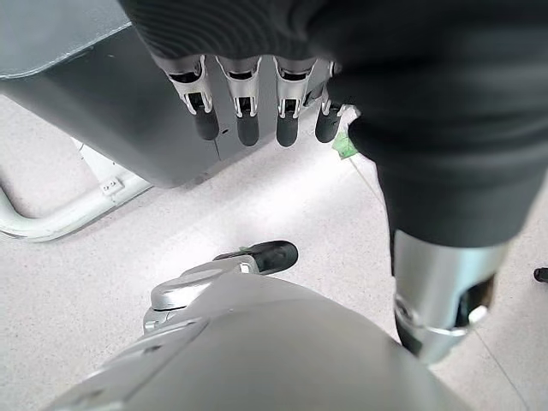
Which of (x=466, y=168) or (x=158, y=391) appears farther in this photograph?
(x=158, y=391)

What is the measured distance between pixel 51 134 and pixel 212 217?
41.3 centimetres

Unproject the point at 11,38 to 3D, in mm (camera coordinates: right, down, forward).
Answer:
(-192, -130, 187)

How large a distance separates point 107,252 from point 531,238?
3.277ft

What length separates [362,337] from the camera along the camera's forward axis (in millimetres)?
95

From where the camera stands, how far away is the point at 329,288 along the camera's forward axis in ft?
1.99

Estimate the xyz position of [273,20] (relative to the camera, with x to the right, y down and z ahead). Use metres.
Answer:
(-0.001, -0.047, 0.063)

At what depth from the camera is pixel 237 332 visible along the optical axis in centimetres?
9.8

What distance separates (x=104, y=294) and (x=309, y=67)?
636 mm

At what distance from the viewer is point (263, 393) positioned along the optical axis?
2.71 inches

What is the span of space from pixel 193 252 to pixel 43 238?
30.7 centimetres

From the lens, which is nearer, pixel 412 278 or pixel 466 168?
pixel 466 168

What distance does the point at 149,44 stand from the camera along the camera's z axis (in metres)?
0.09

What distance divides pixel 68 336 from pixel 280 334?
673 mm

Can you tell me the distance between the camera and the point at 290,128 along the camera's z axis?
186 millimetres

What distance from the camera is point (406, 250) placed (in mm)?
69

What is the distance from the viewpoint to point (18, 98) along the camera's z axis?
204 millimetres

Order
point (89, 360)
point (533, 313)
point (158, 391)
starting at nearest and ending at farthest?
point (158, 391)
point (89, 360)
point (533, 313)

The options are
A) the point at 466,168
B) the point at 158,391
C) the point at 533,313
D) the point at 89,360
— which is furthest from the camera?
the point at 533,313

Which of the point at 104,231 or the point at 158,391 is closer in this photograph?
the point at 158,391

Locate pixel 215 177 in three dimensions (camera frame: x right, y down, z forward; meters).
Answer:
(-0.153, -0.103, 0.636)

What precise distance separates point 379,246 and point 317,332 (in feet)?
1.90

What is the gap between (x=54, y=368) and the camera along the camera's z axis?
549mm
